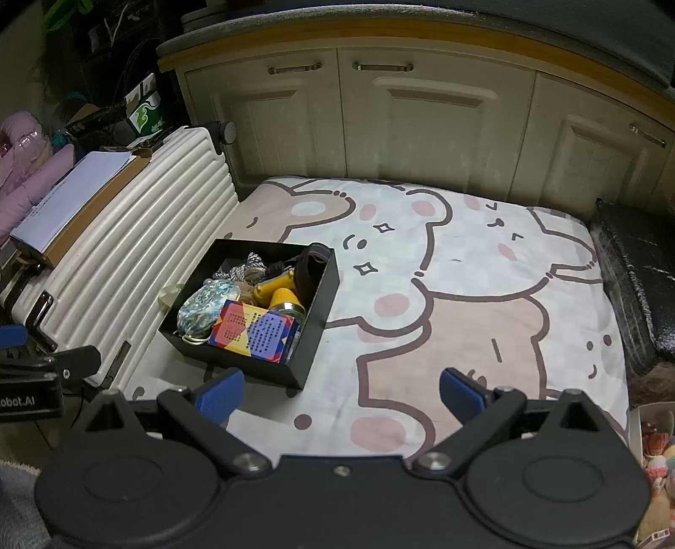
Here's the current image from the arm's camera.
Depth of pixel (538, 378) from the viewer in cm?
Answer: 32.9
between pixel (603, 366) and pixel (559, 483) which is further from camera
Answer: pixel (603, 366)
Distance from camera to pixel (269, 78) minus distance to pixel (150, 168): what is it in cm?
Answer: 10.7
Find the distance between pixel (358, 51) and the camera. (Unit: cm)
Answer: 44.8
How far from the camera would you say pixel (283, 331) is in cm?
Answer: 34.2
